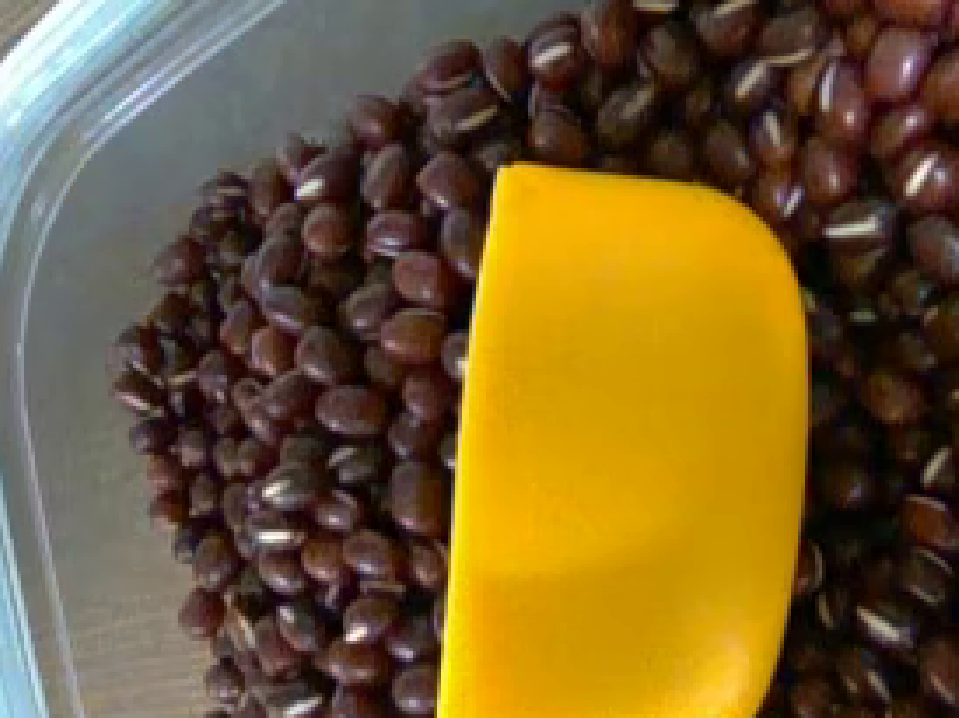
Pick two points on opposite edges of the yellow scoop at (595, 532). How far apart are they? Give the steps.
True size ≈ 3.1 cm
Edge pixels: (458, 518), (795, 554)
Size in pixels = √((795 - 458)² + (554 - 518)²) = 339 px
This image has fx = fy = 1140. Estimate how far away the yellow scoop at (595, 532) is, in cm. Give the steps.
Distance from the camera = focal length · true size / size in pixels = 1140 · 3.1 / 339 = 10.4 cm
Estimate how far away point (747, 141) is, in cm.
11.3
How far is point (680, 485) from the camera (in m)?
0.101
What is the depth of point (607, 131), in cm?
12.0
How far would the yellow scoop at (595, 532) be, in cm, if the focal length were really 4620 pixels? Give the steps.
Distance from the camera = focal length · true size / size in pixels = 4620 · 3.1 / 339 = 42.2 cm
